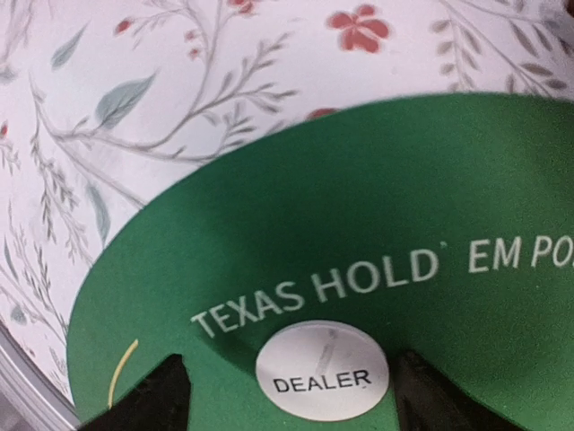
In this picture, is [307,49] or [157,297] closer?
[307,49]

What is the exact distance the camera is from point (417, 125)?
7.7 centimetres

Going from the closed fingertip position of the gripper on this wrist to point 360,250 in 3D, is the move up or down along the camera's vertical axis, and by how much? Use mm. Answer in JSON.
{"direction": "up", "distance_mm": 42}

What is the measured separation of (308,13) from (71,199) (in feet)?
0.383

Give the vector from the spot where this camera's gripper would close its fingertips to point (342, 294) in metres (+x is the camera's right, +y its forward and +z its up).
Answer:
(0.015, -0.001, 0.027)

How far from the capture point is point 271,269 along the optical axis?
9.5 cm

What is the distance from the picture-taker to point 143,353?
11.7 centimetres

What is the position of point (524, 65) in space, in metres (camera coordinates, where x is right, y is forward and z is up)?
(0.072, 0.067, 0.045)

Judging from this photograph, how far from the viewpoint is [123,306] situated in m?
0.113

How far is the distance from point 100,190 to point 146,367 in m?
0.082

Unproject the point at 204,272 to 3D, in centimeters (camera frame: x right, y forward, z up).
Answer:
(-2.8, 10.0, -2.0)

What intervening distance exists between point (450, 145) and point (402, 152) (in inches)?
0.57

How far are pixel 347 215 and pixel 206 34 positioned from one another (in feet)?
0.236

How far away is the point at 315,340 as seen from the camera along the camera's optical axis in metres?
0.096

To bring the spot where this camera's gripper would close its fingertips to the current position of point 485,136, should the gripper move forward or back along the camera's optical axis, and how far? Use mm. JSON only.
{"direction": "back", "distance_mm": 20}

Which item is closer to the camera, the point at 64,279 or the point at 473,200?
the point at 473,200

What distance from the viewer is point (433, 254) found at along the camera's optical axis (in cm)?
8.4

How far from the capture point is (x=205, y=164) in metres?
0.092

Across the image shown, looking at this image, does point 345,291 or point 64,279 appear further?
point 64,279

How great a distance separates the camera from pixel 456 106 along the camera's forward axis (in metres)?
0.074

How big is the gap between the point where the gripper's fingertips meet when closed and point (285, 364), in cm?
0.9

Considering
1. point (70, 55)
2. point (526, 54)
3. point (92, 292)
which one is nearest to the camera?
point (526, 54)

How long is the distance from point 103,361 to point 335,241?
0.445ft

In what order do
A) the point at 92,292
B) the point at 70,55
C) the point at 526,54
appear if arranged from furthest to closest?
the point at 92,292 > the point at 70,55 > the point at 526,54

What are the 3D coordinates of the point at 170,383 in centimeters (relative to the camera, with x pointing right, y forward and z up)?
(-3.6, 7.9, -5.2)

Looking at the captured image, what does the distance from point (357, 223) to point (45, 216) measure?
0.459ft

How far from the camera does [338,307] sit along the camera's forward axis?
0.093 meters
